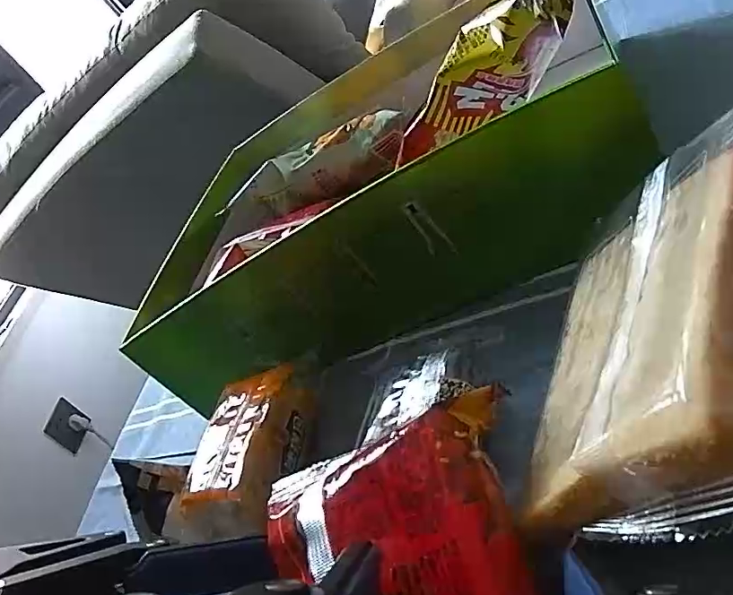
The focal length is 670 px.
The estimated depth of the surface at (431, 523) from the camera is 14.2 cm.
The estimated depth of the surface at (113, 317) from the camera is 143.2 cm.
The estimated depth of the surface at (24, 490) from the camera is 110.6 cm.
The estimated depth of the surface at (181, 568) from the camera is 19.8 cm.
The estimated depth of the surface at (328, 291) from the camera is 28.9 cm.
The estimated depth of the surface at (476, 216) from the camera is 25.1 cm.
